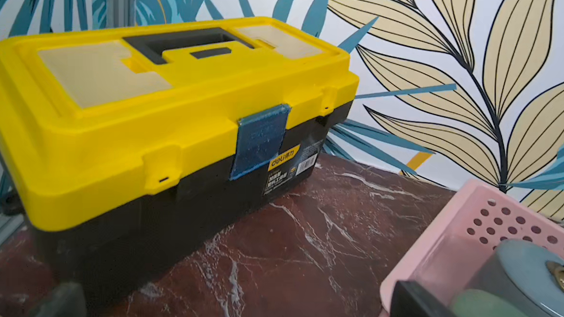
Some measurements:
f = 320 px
Along the gripper's pointing direction, would the pink basket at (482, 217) lie beyond a 38 cm advance?
1: No
2: Yes
1
How should I move, left or right, to get my gripper in line with the pink basket?
1: right
2: left
1
